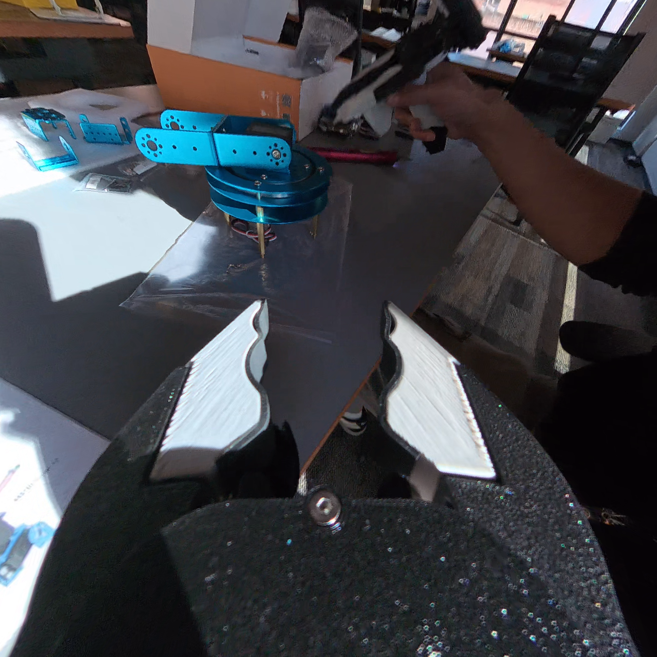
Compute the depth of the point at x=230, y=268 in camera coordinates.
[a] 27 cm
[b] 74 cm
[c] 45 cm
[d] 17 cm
a

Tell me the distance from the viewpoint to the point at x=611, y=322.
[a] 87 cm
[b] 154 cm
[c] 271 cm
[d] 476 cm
b

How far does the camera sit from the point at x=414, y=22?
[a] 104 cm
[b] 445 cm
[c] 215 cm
c

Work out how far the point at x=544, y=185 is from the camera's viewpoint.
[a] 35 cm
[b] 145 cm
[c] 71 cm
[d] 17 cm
a

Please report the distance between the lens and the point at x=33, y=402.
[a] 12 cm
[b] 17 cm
b

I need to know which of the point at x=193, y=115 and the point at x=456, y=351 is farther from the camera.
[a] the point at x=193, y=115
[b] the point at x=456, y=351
b

